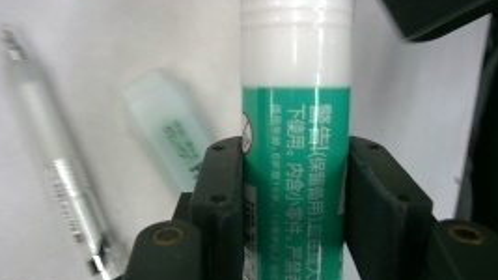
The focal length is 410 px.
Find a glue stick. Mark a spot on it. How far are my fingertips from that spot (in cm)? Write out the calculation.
Where the fingertips would meet: pixel (293, 169), depth ~ 11.4 cm
Glue stick: pixel (295, 15), depth ~ 7.5 cm
Forward = object depth - fingertip depth = 7.5 - 11.4 = -3.9 cm
Right of the fingertips ~ -0.3 cm
Down from the fingertips ~ -3.1 cm
Total distance = sqrt(forward**2 + right**2 + down**2) = sqrt((-3.9)**2 + (-0.3)**2 + (-3.1)**2) = 5.0 cm
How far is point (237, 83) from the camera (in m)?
0.170
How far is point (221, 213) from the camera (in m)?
0.064
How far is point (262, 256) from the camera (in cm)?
8.5
